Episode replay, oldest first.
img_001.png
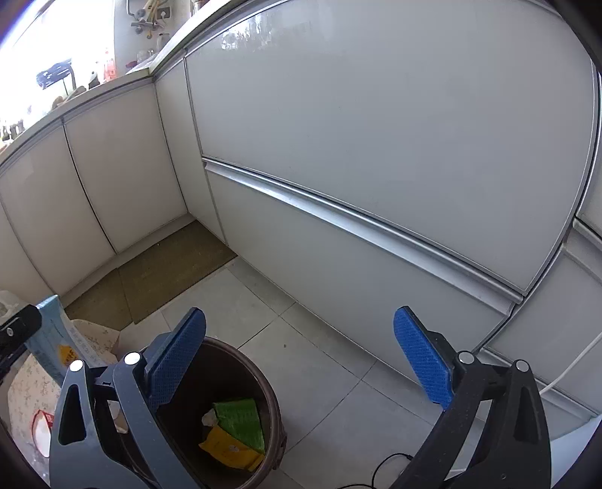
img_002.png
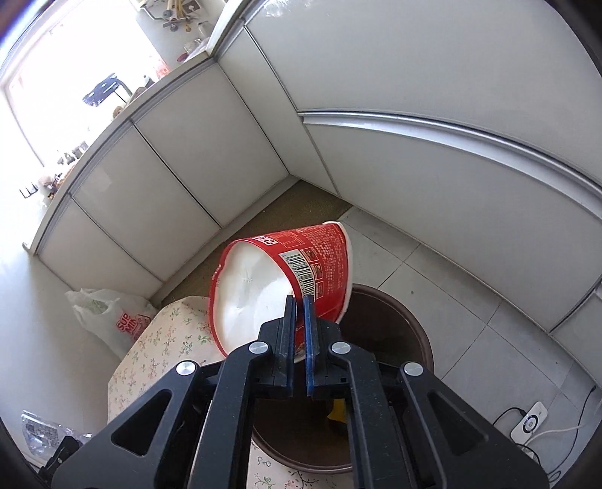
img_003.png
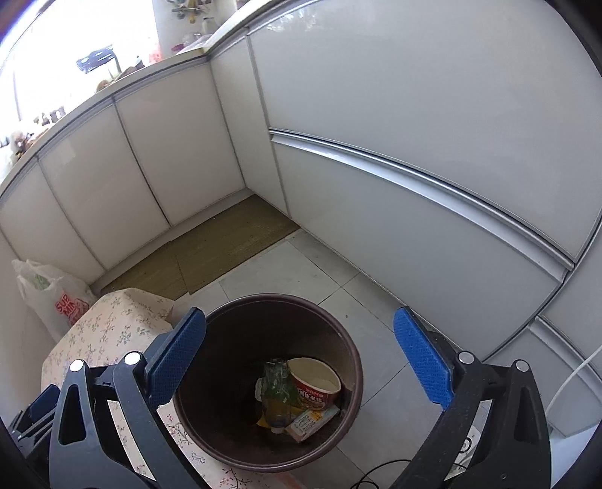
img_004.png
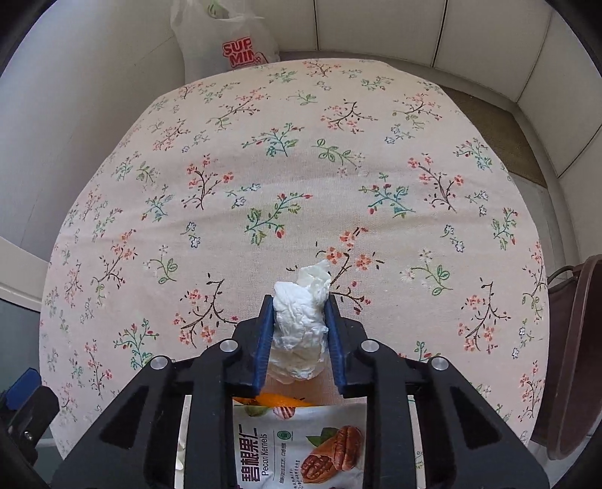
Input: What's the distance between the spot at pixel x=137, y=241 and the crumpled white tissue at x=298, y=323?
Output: about 16.8 cm
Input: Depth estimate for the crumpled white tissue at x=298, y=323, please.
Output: about 10.7 cm
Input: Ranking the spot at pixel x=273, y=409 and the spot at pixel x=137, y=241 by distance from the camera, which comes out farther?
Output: the spot at pixel x=137, y=241
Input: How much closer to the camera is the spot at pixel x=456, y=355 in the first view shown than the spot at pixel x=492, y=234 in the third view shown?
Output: 16.5 cm
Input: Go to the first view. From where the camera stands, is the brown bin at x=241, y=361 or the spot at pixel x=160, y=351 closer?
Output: the spot at pixel x=160, y=351
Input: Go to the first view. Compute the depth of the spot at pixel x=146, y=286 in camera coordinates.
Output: about 75.3 cm
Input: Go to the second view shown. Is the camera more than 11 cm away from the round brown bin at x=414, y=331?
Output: yes
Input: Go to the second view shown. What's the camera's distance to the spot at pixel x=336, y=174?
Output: about 65.1 cm
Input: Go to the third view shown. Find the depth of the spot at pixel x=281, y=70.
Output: about 40.0 cm
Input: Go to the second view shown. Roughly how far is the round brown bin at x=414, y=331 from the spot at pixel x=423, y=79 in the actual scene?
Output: about 30.6 cm
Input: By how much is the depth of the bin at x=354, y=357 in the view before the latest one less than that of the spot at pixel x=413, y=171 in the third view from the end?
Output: 11.6 cm
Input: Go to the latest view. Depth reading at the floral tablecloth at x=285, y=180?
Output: about 17.7 cm
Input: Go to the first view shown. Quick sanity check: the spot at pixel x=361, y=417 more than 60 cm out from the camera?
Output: no
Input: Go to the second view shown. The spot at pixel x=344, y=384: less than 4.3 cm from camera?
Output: no
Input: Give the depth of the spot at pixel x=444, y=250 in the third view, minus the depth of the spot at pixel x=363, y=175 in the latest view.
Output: 14.8 cm
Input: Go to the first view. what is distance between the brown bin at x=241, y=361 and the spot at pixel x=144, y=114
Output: about 91.9 cm
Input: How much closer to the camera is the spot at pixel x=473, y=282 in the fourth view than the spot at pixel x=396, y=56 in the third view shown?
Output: 7.4 cm
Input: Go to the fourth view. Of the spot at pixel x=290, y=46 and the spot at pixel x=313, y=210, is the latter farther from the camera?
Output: no
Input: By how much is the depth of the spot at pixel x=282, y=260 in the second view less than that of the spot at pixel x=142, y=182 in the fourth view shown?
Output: 7.6 cm
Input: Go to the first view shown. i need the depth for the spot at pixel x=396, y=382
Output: about 45.6 cm
